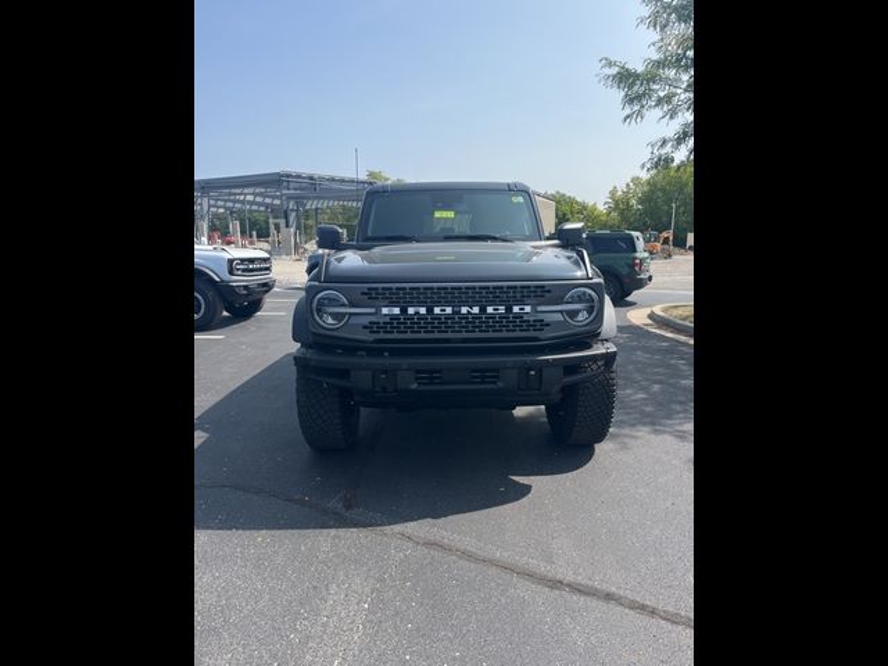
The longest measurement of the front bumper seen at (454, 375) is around 1.88 meters.
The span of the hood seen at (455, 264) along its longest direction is 1.65 meters.
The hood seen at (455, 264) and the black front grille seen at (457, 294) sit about 0.29 meters from each other.
